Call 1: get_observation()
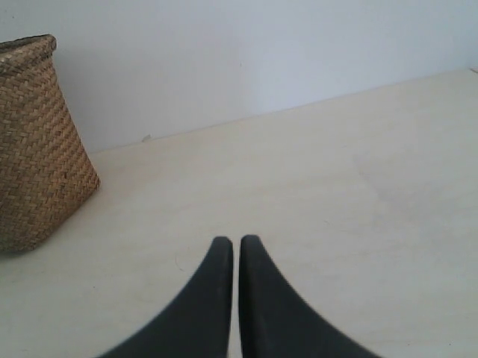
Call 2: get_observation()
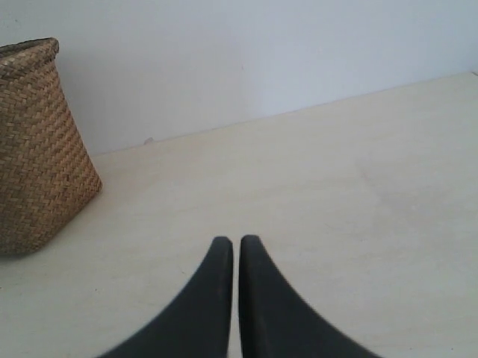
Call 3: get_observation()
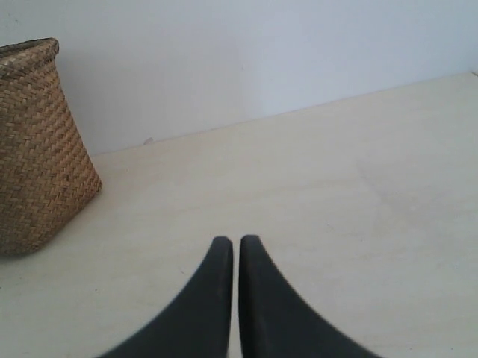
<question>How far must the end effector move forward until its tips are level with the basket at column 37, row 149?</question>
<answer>35.0 cm</answer>
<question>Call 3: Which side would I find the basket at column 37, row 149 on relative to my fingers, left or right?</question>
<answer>left</answer>
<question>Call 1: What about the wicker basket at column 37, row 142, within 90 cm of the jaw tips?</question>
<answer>yes</answer>
